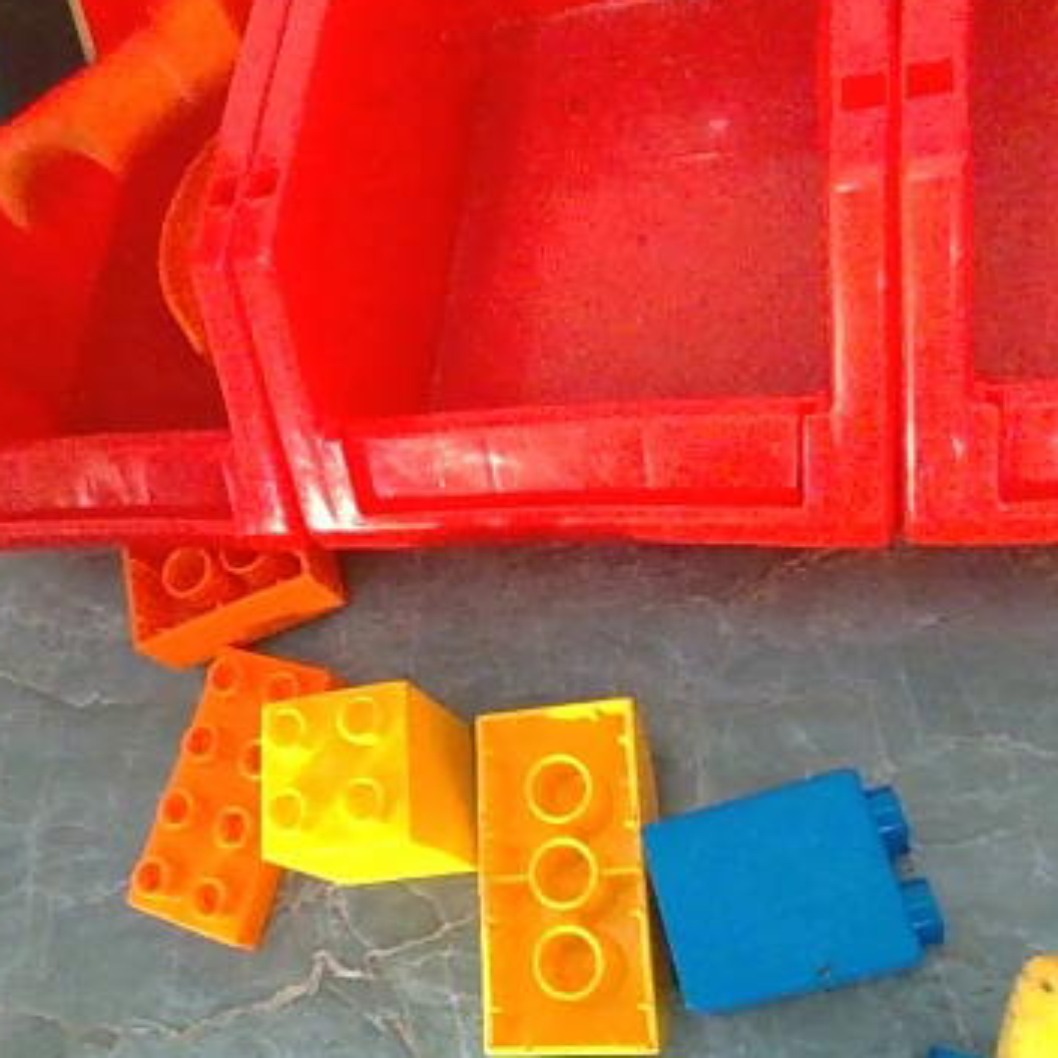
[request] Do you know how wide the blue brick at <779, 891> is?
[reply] 4.0 cm
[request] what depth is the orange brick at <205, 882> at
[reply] 25.8 cm
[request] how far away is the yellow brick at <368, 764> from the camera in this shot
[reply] 22.5 cm
